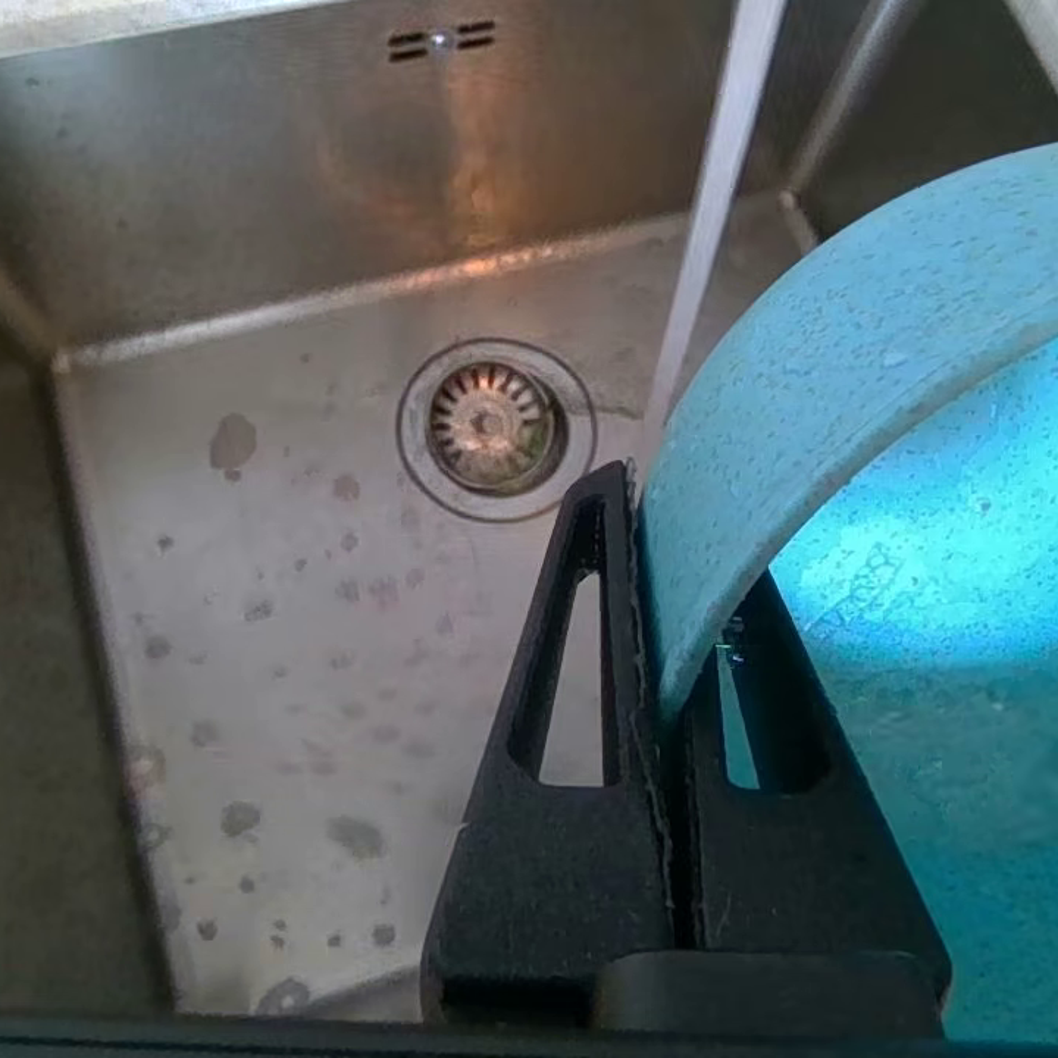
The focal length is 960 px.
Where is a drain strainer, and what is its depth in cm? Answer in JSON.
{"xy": [492, 406], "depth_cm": 60.0}
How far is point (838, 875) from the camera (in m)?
0.076
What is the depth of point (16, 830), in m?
0.352
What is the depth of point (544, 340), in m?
0.617
